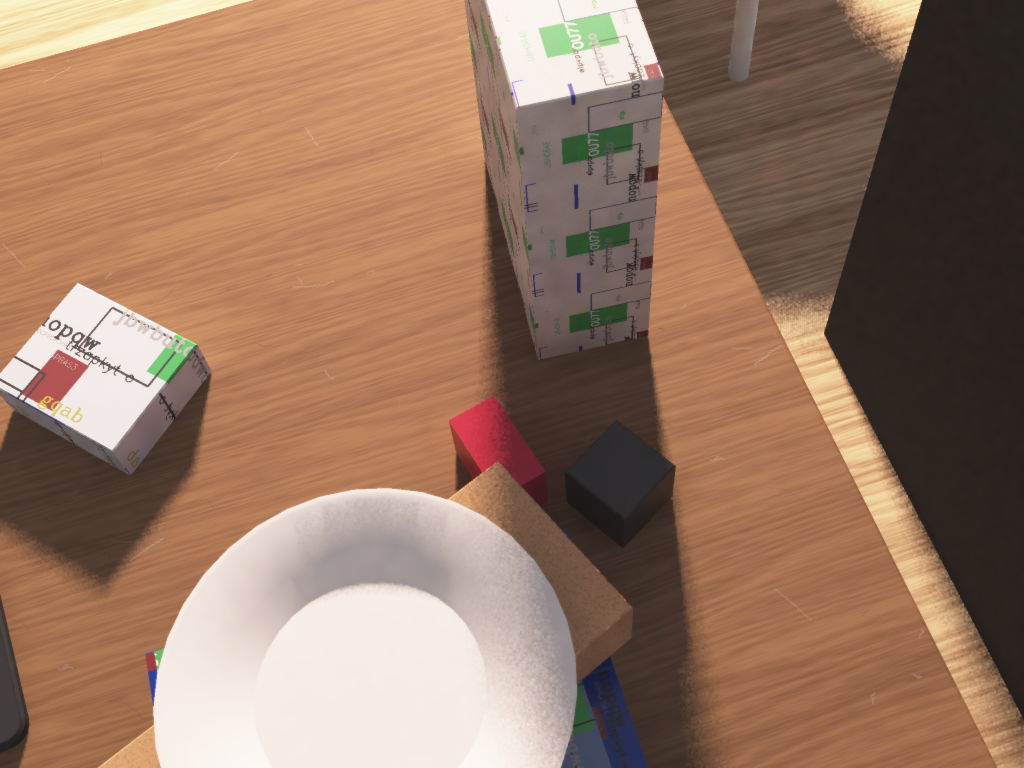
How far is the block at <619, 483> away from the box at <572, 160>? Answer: Approximately 16.1 centimetres.
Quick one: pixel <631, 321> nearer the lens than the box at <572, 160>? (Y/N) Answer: N.
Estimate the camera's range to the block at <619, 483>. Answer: Approximately 62.2 centimetres.
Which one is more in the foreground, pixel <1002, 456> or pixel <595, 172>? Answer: Pixel <595, 172>.
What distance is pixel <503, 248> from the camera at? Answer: Approximately 74.0 centimetres.
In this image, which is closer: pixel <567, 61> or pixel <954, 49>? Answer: Pixel <567, 61>.
